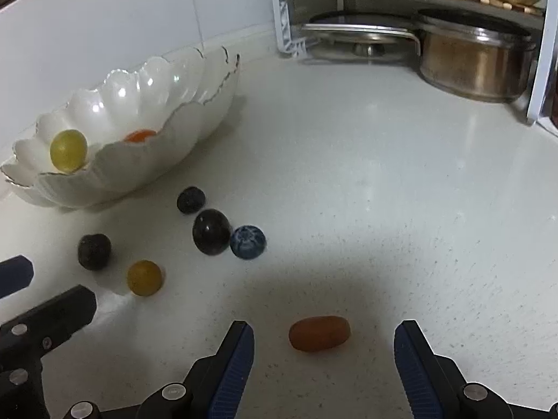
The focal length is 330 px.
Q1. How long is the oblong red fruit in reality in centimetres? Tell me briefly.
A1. About 3.0 cm.

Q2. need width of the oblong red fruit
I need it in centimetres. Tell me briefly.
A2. Approximately 1.8 cm.

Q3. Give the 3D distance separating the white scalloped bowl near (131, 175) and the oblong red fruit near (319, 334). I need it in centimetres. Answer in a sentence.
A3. They're about 18.8 cm apart.

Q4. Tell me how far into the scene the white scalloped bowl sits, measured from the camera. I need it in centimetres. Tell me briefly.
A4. Somewhere near 22.4 cm.

